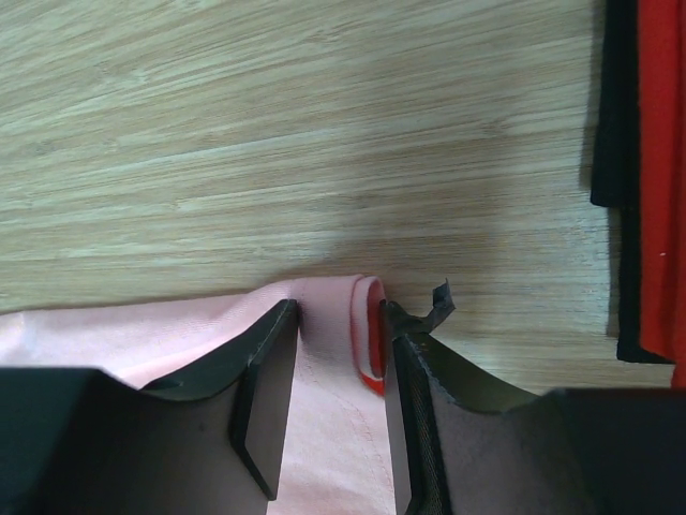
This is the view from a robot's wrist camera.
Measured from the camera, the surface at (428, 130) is 0.126 m away.
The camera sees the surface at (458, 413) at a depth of 0.051 m.
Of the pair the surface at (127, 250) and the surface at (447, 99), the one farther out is the surface at (127, 250).
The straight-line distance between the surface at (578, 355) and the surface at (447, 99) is 0.089 m.
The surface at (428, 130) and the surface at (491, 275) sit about 0.050 m from each other.
